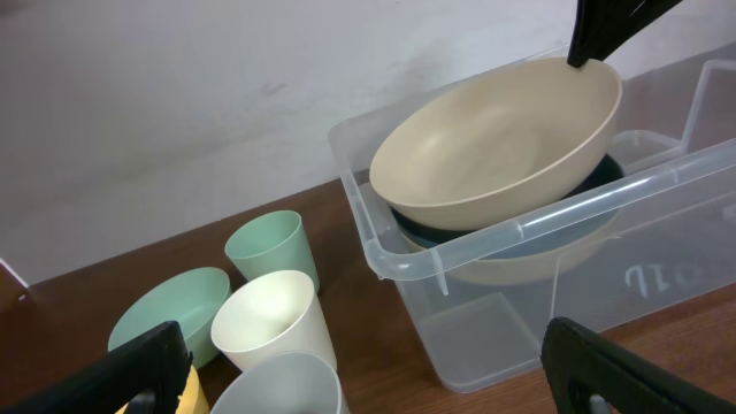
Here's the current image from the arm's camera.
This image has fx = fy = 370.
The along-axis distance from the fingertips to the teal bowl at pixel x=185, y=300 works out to 0.255 m.
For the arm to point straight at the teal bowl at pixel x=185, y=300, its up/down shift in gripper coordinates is 0.203 m down.
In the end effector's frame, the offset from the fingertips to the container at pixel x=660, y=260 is 0.185 m to the right, 0.060 m down and 0.125 m forward.
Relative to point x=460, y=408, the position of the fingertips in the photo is higher.
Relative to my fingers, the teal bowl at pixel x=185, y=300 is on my left.
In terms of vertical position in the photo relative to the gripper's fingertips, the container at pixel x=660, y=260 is further up.
